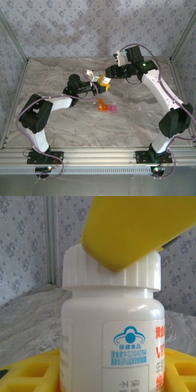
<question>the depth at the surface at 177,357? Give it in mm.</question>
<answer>71</answer>
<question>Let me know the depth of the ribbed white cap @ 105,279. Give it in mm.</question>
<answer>56</answer>
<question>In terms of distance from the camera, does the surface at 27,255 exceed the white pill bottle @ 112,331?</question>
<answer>Yes.</answer>
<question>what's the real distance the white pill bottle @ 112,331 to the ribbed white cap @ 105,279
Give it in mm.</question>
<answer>18</answer>
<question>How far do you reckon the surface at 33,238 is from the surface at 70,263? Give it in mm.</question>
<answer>643</answer>
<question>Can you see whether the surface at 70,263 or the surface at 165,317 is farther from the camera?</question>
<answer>surface at 165,317</answer>
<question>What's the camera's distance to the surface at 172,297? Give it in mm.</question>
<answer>633</answer>
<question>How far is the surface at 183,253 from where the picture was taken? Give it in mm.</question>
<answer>561</answer>
